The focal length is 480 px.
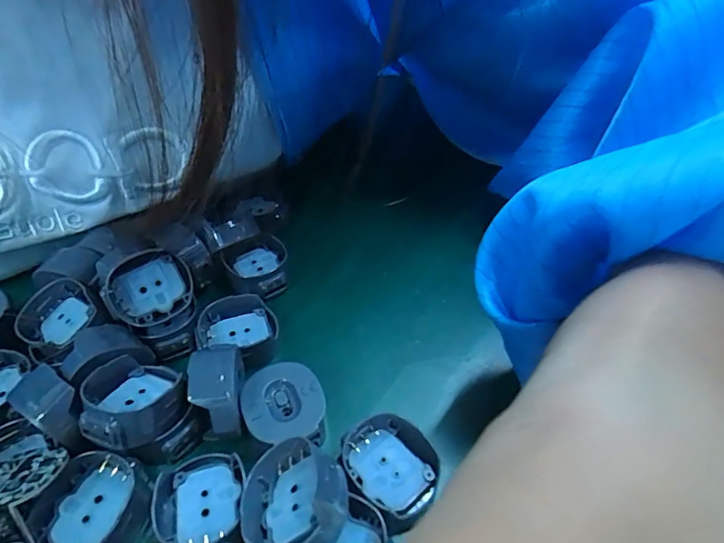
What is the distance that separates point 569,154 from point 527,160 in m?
0.015

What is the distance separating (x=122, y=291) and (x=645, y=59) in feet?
0.610

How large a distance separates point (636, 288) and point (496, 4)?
134 mm

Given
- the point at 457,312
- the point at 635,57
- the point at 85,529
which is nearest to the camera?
the point at 85,529

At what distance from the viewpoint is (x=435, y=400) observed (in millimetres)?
161

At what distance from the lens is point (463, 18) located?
187mm

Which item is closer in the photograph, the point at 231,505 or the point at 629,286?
the point at 629,286

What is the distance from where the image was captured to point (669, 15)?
0.480 feet

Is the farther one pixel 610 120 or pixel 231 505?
pixel 610 120

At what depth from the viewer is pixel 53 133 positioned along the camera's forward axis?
160mm

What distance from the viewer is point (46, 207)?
174mm

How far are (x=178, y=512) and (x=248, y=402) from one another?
0.111ft

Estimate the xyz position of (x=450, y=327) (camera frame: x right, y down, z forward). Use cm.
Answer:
(3.4, 2.1, 18.3)

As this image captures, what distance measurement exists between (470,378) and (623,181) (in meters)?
0.089

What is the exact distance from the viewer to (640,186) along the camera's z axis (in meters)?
0.092

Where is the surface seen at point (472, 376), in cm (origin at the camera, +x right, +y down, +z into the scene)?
(3.8, 3.6, 16.4)

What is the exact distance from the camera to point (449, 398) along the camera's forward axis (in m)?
0.161

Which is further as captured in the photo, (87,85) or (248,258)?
(248,258)

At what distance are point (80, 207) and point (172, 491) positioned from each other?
110 millimetres

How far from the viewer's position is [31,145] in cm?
16.0

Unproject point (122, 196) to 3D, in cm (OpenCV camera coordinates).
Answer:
(-9.1, -2.8, 17.7)

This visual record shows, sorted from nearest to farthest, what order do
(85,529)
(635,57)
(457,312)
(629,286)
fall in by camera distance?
(629,286)
(85,529)
(635,57)
(457,312)

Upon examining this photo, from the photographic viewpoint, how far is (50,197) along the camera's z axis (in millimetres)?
172
